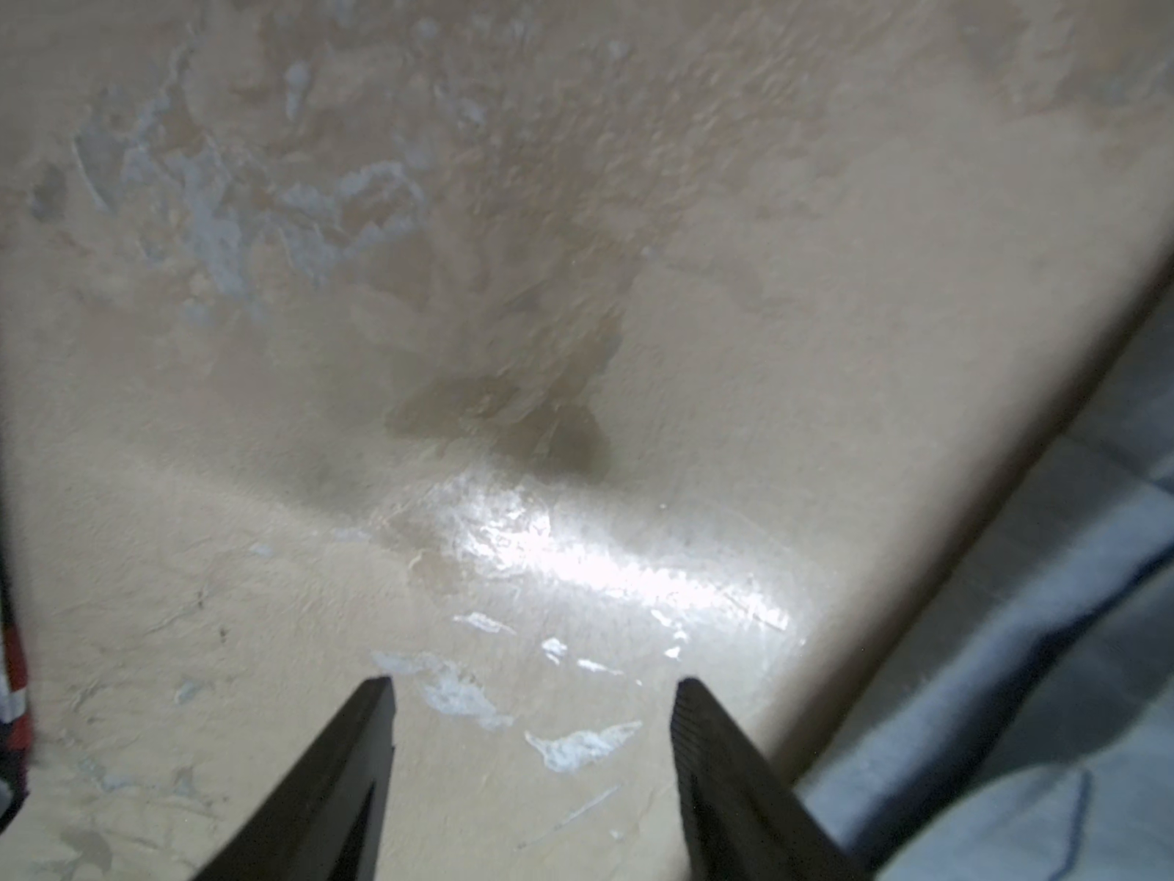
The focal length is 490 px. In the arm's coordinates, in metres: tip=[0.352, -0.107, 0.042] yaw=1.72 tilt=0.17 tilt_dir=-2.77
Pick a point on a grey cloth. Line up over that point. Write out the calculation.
Grey cloth: at (1049, 741)
Where the gripper would land: (529, 608)
Error right in the picture: about 0.121 m
Error up in the picture: about -0.022 m
Picture right, in the arm's axes = (cos(yaw), sin(yaw)) = (cos(1.72), sin(1.72)) = (-0.149, 0.989)
Picture up, in the arm's axes = (-sin(yaw), cos(yaw)) = (-0.989, -0.149)
Move = error right * picture right + error up * picture up = 0.121 * (-0.149, 0.989) + (-0.022) * (-0.989, -0.149) = (0.004, 0.123) m
New position = tip + move = (0.352, -0.107) + (0.004, 0.123) = (0.356, 0.016) m
Distance to move = sqrt(0.004^2 + 0.123^2) = 0.123 m
Lined up to begin with (within 0.02 m)? 0.123 >= 0.02, so no
